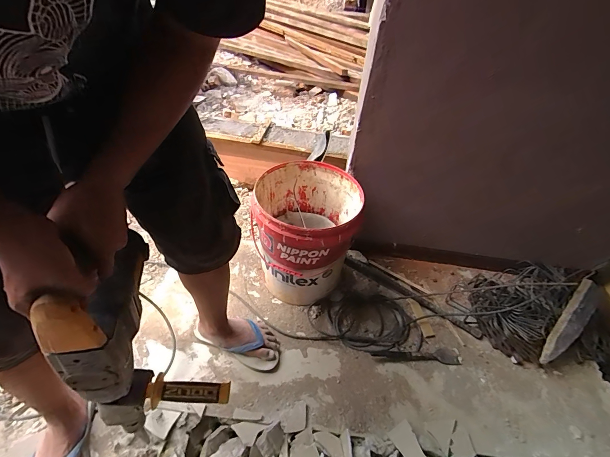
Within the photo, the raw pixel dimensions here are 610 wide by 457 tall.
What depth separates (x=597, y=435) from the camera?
0.871 meters

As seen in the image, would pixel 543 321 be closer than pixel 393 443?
No

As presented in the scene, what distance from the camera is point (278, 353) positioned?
0.926 meters

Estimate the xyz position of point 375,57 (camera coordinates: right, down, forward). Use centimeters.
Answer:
(16.8, -41.1, 76.1)

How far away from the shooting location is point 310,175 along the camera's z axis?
3.396ft

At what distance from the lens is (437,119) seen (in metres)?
1.044

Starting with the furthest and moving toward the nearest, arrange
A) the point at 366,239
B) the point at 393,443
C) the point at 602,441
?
the point at 366,239 > the point at 602,441 > the point at 393,443

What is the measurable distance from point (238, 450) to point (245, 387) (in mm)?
151

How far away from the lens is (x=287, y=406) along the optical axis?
83.8 centimetres

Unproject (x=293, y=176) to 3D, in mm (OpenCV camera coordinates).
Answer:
(-36, -164, 1008)

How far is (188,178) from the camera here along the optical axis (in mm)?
509

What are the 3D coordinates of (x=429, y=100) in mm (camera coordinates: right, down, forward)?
(413, -428, 1057)

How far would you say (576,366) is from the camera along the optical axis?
1005 millimetres

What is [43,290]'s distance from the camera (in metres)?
0.322

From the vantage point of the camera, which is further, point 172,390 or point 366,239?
point 366,239

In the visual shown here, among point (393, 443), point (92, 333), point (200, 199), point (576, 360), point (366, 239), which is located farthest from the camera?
point (366, 239)

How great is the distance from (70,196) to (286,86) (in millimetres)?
2036

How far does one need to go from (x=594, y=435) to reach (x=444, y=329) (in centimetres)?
44.5

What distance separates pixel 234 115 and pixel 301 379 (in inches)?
61.20

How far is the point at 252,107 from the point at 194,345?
152.1cm

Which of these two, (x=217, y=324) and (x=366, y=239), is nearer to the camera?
(x=217, y=324)

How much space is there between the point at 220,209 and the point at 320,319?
1.908 feet

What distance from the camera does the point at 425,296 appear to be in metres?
1.116
